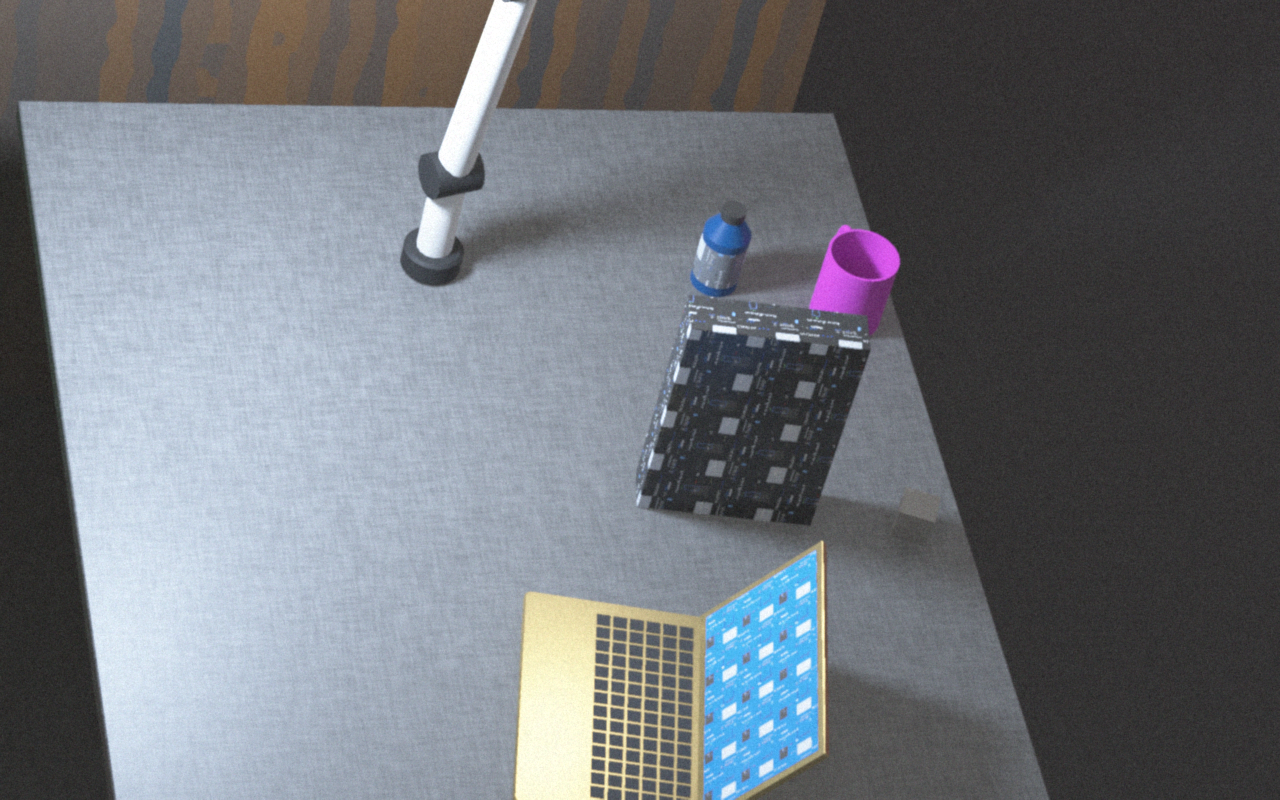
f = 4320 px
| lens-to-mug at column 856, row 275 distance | 5.29 m. |
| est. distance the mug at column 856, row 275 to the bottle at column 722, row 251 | 0.19 m. |
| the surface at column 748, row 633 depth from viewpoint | 4.80 m. |
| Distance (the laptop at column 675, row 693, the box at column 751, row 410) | 0.34 m. |
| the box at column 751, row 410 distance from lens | 4.88 m. |
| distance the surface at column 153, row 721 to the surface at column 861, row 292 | 1.08 m. |
